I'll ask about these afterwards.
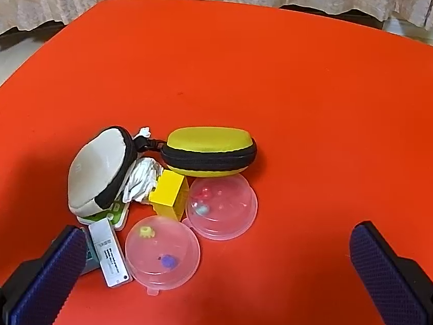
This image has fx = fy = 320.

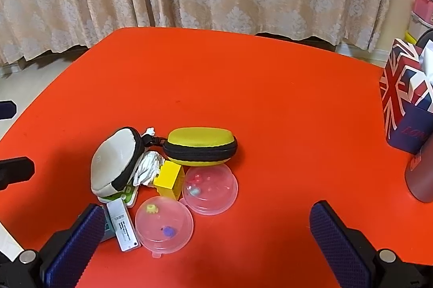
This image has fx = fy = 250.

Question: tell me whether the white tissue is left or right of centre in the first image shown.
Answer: Left.

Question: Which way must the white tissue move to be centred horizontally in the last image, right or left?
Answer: Right.

